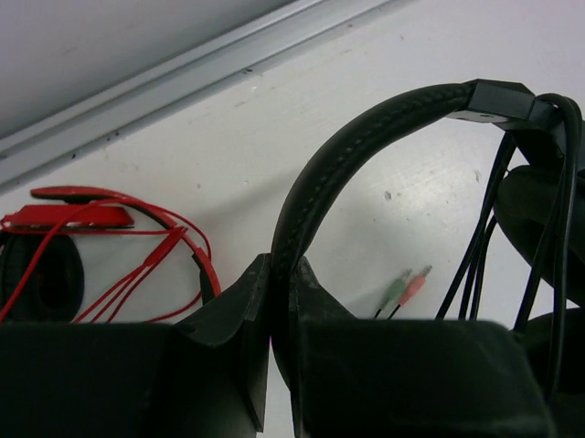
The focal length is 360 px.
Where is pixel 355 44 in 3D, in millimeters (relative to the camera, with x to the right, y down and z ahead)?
(58, -174, 343)

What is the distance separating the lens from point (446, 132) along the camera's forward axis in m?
0.341

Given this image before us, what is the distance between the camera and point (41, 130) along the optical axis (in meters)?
0.356

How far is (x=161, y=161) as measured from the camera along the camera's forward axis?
33.7 centimetres

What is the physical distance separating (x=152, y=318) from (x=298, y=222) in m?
0.267

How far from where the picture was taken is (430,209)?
0.338 m

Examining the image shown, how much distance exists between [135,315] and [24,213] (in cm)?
12.9

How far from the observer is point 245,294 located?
0.328ft

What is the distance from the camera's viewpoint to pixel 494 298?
0.336m

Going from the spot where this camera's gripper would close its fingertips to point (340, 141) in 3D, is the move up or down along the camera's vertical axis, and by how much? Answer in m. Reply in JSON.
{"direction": "up", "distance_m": 0.044}

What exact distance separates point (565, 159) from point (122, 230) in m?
0.292

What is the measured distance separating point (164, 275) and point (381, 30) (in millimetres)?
313

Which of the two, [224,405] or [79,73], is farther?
[79,73]

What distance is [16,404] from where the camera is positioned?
30mm

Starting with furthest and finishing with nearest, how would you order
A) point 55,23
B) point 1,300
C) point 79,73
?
point 79,73 > point 55,23 > point 1,300

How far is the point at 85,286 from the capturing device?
13.05 inches

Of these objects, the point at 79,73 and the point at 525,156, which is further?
the point at 79,73

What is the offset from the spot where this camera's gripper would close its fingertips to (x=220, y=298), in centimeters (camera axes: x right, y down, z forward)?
(-1.4, 0.4, -5.2)

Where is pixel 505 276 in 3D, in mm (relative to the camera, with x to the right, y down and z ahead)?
(201, 50, 337)

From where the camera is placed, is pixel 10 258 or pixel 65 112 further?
pixel 65 112

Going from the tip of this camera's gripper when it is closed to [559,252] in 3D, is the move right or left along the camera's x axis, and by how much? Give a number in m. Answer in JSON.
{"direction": "right", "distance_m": 0.112}

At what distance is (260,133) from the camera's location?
1.112ft

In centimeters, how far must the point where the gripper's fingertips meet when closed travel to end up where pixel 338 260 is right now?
19.3

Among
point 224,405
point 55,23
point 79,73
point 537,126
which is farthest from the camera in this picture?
point 79,73

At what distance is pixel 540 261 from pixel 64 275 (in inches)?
13.63

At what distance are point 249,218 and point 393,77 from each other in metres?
0.194

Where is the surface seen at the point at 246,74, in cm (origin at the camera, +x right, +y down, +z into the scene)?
(-4.8, -14.9, 35.4)
